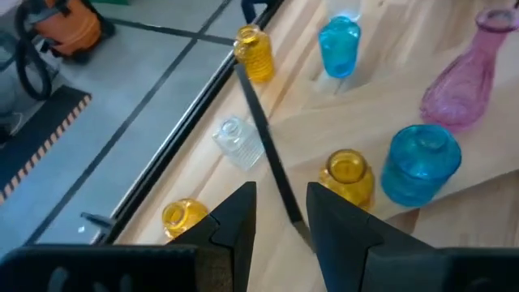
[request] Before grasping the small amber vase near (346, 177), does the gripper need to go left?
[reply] no
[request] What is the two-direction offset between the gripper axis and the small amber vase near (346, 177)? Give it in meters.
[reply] right: 0.067 m, down: 0.051 m
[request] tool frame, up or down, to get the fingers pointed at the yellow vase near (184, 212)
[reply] down
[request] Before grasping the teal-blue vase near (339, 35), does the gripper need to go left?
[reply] no
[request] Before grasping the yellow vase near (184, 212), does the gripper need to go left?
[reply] yes
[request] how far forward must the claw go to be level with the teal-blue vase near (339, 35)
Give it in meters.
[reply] 0.366 m
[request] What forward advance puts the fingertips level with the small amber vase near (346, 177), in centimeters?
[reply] 12.0 cm
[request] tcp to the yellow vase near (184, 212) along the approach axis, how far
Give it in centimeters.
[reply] 19.0 cm
